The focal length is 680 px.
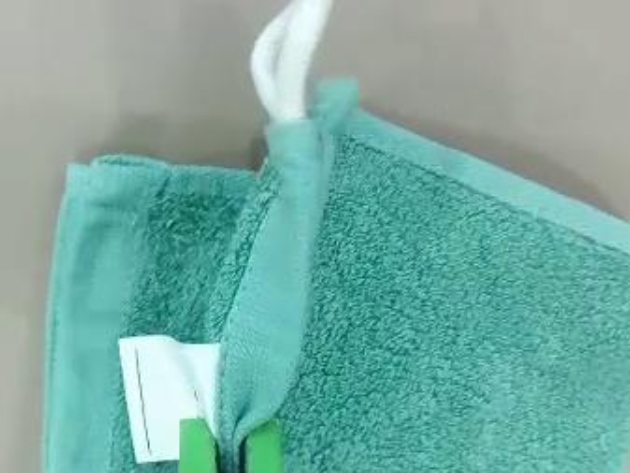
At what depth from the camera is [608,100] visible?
0.19m

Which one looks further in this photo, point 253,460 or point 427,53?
point 427,53

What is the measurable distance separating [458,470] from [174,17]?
140 mm

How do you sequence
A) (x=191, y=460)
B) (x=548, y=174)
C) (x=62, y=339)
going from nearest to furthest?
(x=191, y=460), (x=62, y=339), (x=548, y=174)

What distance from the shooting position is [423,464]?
17.1 cm

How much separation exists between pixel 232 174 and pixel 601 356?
110 millimetres

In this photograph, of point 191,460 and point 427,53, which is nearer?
point 191,460

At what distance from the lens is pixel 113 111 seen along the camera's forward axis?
0.17 meters

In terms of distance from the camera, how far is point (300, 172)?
0.453 feet

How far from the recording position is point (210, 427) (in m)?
0.13

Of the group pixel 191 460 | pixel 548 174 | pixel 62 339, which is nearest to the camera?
pixel 191 460

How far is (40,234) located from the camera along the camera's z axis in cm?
17.4

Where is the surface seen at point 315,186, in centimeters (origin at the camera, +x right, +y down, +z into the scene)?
(0.0, -1.0, 14.1)

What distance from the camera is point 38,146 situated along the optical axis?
169 millimetres

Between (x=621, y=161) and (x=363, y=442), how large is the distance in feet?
0.38

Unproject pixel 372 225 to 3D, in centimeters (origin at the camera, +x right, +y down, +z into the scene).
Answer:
(1.4, -0.3, 16.4)

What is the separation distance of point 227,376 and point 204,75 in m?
0.08

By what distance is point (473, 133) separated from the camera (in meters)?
0.19

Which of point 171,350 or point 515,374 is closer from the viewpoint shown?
point 171,350

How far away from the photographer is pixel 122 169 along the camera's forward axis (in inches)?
6.43

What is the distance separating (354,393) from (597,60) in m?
0.12

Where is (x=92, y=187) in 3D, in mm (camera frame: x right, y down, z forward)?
(-55, -13, 162)

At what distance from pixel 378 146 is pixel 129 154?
0.06 meters
